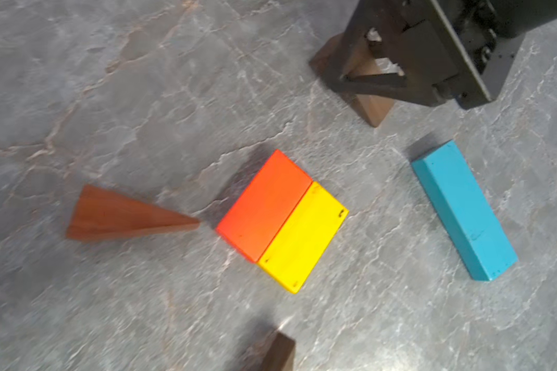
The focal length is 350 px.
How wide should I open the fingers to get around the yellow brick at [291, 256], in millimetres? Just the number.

28

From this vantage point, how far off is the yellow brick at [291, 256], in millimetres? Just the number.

204

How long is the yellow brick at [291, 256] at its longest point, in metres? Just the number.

0.058

